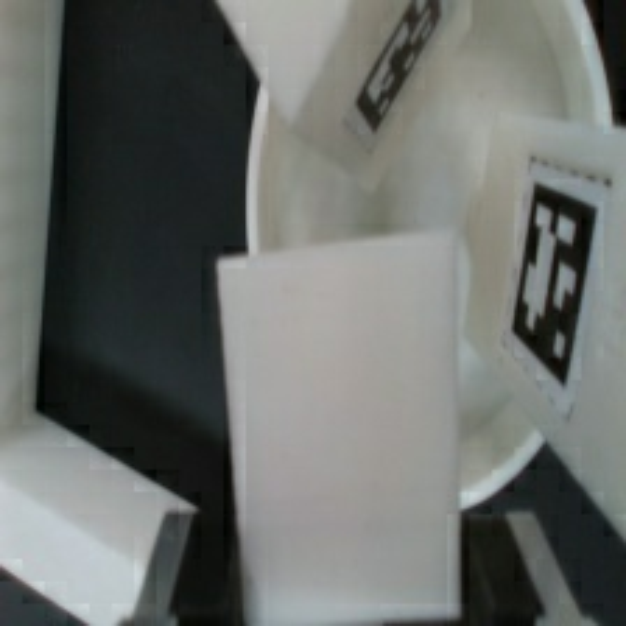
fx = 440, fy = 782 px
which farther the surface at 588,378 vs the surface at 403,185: the surface at 403,185
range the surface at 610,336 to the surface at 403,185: 8 cm
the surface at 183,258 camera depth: 17 cm
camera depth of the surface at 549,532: 16 cm
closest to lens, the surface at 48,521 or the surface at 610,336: the surface at 610,336
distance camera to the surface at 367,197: 16 cm
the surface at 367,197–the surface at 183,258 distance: 7 cm
